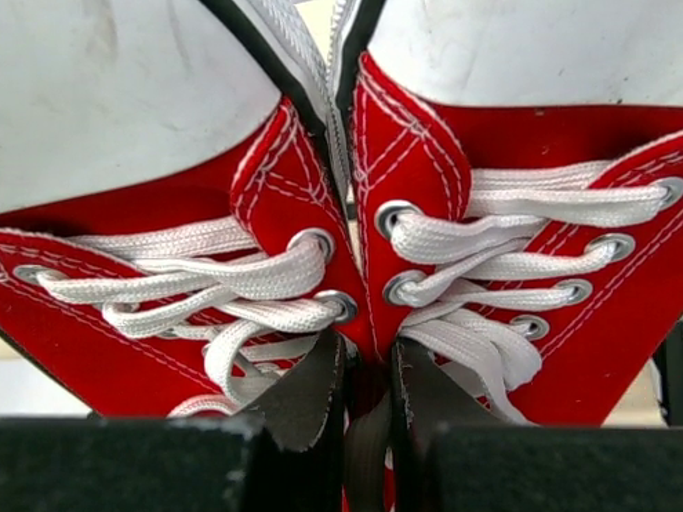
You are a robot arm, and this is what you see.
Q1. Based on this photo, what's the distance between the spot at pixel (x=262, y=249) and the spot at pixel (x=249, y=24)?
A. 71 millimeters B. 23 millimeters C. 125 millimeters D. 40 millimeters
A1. D

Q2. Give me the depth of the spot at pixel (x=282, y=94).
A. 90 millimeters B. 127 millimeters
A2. A

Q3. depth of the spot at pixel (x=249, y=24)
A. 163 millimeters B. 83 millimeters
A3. B

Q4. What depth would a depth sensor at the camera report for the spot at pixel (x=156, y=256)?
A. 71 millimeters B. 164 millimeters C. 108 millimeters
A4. C

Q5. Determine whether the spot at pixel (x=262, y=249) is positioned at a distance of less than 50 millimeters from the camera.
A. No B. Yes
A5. A

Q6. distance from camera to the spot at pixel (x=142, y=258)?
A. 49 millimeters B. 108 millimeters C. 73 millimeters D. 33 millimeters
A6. B

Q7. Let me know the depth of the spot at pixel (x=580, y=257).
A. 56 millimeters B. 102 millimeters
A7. B

